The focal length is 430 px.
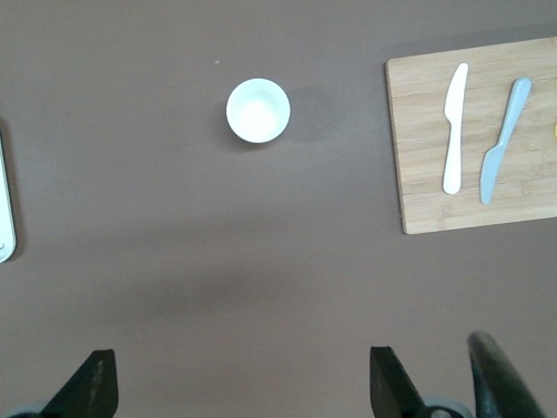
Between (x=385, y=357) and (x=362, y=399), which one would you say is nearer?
(x=385, y=357)

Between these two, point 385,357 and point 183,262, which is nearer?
point 385,357

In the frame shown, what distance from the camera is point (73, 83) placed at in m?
0.594

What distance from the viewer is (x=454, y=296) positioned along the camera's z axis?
61.3cm

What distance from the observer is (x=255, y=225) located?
0.610 meters

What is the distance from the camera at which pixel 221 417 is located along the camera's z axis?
64.1cm

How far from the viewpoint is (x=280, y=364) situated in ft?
2.066

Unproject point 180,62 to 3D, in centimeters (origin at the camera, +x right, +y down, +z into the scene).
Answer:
(-13.7, -20.4, 58.9)

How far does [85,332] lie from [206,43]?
45.4 centimetres

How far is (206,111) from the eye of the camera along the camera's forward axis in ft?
1.953

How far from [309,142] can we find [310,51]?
12.4 cm

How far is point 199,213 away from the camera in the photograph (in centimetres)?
61.0

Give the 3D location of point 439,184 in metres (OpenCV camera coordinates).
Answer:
(0.221, -0.034, 0.590)

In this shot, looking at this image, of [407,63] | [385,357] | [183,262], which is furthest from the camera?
[183,262]

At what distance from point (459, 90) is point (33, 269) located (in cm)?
65.6

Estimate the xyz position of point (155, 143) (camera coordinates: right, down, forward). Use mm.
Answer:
(-173, -93, 601)

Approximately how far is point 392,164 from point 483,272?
20.0cm

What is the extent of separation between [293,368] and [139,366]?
22.8 cm

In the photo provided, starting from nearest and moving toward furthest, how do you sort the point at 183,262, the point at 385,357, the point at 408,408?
the point at 408,408
the point at 385,357
the point at 183,262

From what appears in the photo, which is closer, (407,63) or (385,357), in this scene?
(385,357)

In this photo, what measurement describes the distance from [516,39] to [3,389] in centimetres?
89.6

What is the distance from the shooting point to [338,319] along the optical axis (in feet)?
2.036

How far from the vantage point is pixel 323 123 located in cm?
59.3
